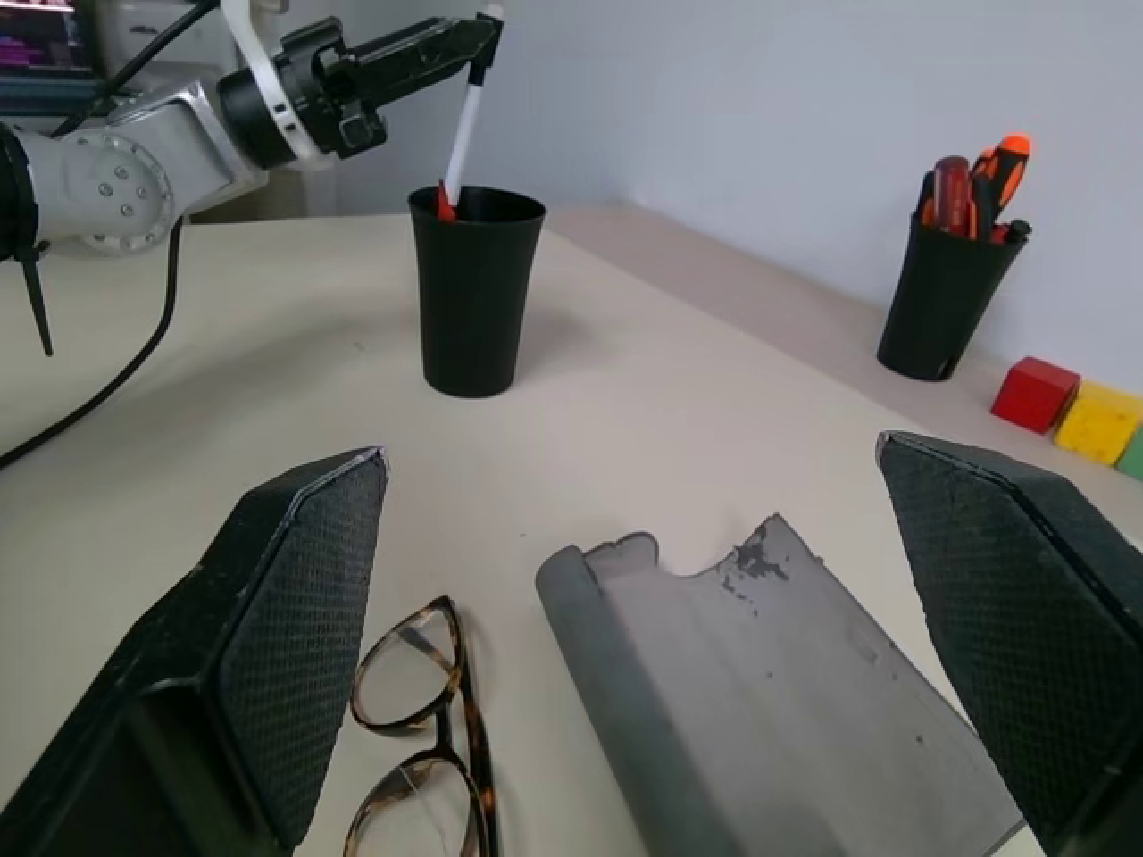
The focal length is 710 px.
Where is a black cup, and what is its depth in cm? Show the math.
Pixel: (926, 307)
Edges: (930, 378), (966, 240)
Span in the image = √((966 - 930)² + (378 - 240)²) = 143 px
True span ≈ 11.0 cm
Depth = focal length · true span / span in the image = 710 · 11.0 / 143 = 54.6 cm
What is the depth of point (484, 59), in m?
0.352
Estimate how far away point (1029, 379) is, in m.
0.487
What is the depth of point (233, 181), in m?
0.350
